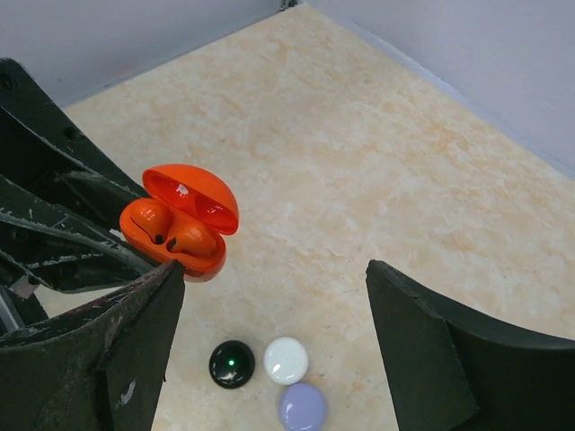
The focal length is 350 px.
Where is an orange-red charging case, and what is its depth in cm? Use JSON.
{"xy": [192, 197], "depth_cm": 15.0}
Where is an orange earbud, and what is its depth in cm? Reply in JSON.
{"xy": [153, 215], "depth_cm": 14.6}
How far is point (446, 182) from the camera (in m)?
0.541
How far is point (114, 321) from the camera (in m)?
0.085
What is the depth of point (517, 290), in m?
0.459
